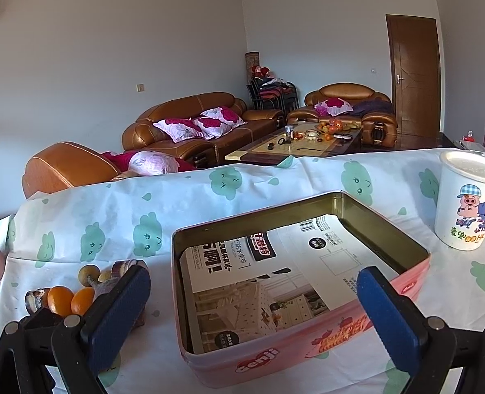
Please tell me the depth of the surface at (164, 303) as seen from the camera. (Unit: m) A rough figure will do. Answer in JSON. {"value_m": 0.2}
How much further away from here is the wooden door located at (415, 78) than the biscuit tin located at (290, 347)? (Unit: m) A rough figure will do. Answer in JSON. {"value_m": 2.9}
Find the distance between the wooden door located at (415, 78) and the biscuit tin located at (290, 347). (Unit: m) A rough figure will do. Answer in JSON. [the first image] {"value_m": 4.5}
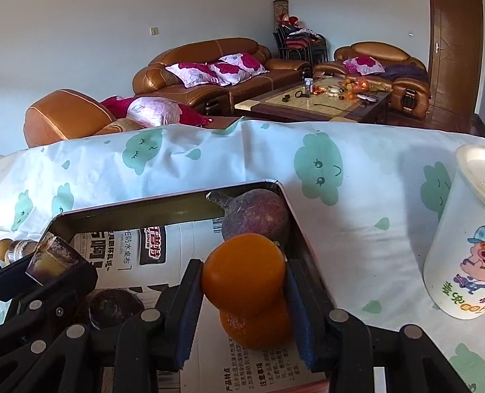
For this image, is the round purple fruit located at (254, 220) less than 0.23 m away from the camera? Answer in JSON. {"value": true}
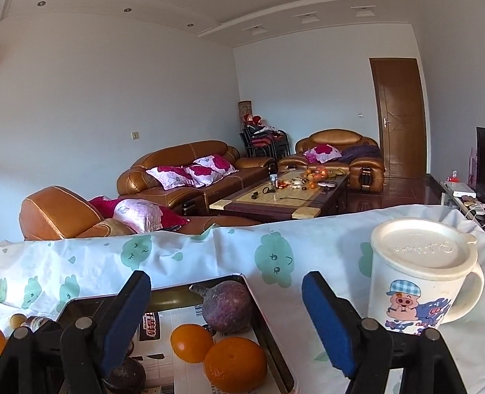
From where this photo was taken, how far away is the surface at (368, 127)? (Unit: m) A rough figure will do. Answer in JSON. {"value_m": 3.6}
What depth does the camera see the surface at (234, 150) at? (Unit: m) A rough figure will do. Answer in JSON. {"value_m": 3.9}
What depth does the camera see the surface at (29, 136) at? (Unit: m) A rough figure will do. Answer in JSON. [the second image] {"value_m": 1.3}
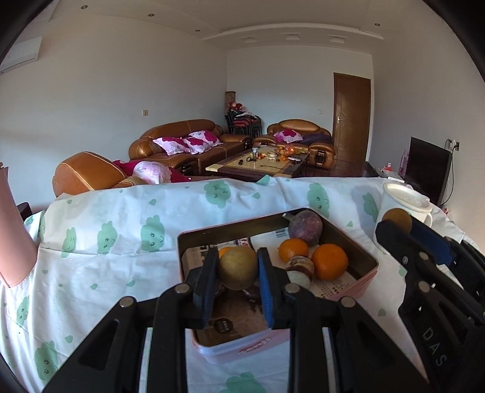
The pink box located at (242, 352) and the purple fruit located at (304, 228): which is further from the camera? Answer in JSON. {"value": "purple fruit"}
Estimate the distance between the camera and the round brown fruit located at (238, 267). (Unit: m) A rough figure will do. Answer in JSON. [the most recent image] {"value_m": 0.1}
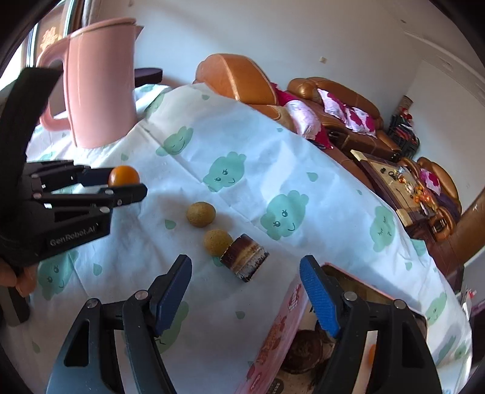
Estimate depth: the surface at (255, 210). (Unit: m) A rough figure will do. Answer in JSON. {"value_m": 0.2}
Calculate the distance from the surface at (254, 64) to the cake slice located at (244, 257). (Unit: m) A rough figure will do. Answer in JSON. {"value_m": 1.3}
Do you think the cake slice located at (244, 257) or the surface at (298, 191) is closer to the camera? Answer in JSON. {"value": "cake slice located at (244, 257)"}
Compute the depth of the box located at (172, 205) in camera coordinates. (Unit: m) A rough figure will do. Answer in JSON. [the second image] {"value_m": 0.2}
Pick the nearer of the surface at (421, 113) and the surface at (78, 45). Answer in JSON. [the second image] {"value": "surface at (78, 45)"}
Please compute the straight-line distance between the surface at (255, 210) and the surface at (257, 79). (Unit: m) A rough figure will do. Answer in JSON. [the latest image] {"value_m": 1.1}
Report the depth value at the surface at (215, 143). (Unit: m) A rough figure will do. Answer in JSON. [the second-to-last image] {"value_m": 3.0}
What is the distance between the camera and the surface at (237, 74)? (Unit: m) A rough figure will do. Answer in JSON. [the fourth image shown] {"value_m": 3.7}
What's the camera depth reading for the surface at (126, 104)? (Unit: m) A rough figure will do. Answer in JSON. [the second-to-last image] {"value_m": 2.0}
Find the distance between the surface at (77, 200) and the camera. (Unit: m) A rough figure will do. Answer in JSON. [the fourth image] {"value_m": 0.3}
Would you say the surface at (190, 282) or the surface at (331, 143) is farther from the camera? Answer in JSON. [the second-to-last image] {"value": "surface at (331, 143)"}
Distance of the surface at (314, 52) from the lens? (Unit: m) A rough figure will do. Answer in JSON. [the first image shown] {"value_m": 3.7}
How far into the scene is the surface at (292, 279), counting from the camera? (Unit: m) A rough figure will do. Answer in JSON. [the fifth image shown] {"value_m": 0.2}
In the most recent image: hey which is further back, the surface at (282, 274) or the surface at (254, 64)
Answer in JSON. {"value": "surface at (254, 64)"}
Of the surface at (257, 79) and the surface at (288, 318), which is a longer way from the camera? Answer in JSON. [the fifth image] {"value": "surface at (257, 79)"}
